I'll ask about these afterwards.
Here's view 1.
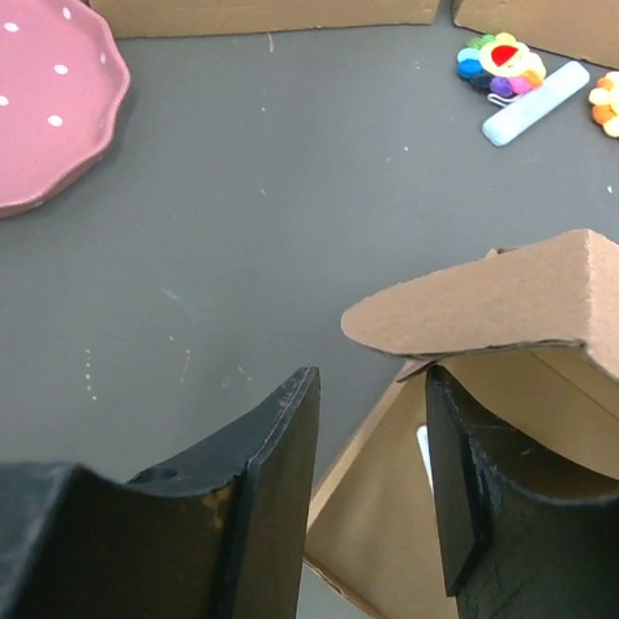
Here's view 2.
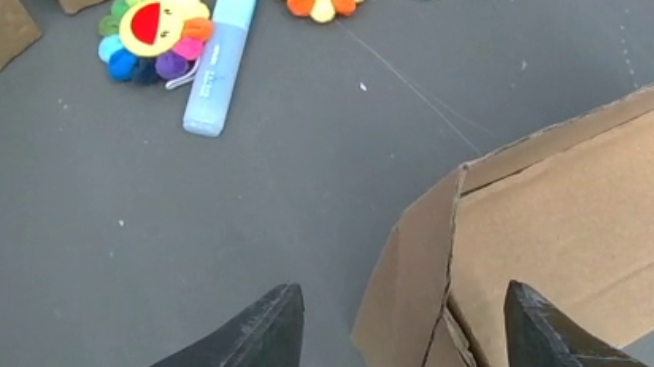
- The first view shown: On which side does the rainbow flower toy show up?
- right
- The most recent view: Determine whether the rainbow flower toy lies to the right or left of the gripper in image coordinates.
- left
